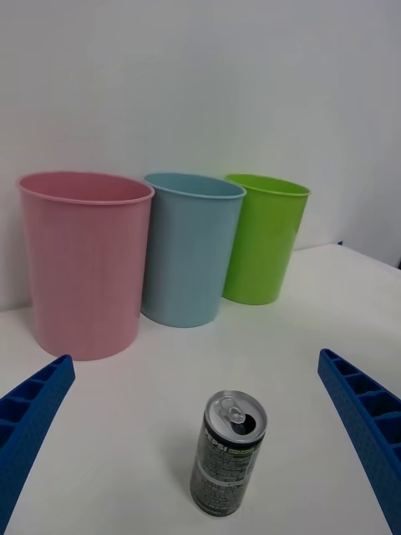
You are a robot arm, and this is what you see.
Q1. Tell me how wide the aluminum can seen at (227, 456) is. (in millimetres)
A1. about 49 millimetres

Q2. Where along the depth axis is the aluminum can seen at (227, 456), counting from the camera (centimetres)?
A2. about 25.7 centimetres

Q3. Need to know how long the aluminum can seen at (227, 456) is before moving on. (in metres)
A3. about 0.113 metres

